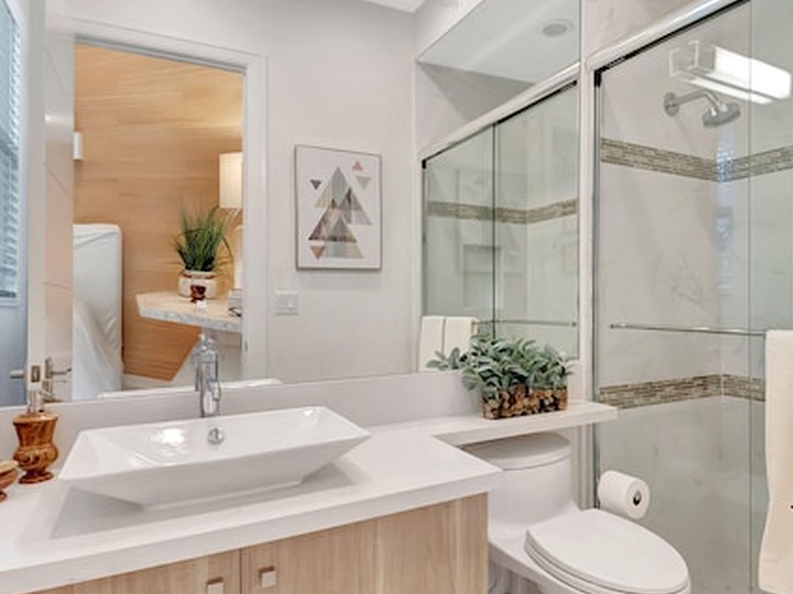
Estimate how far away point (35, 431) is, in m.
1.16
